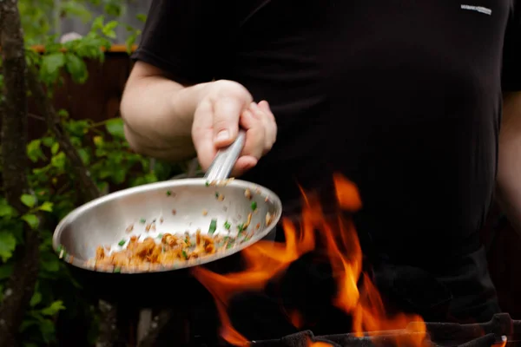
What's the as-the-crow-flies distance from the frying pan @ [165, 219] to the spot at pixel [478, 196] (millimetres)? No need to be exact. 420mm.
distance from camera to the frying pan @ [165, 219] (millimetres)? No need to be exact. 971mm.
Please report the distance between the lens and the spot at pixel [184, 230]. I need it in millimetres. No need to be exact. 982mm.
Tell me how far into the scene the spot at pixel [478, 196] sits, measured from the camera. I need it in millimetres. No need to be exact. 1094mm.
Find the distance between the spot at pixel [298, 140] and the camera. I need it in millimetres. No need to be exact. 1046mm.
